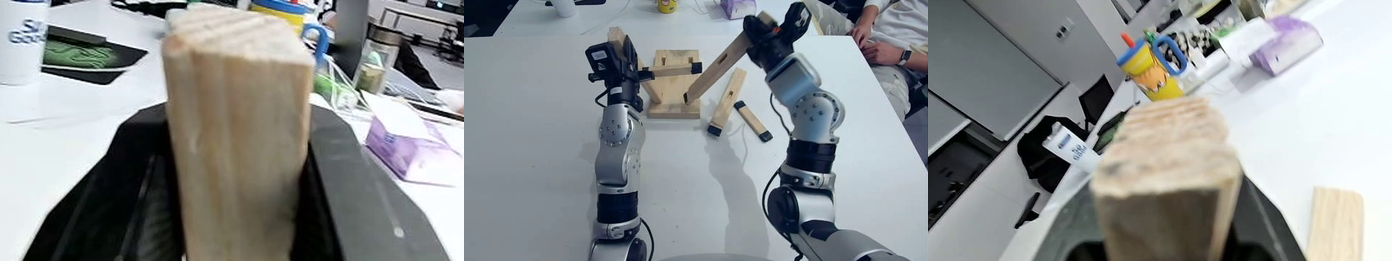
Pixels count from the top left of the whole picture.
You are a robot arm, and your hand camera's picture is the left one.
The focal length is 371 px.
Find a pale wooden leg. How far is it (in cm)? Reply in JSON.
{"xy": [236, 166], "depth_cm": 6.6}
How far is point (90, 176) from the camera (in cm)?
6.2
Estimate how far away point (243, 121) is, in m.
0.06
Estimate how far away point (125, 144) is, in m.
0.07
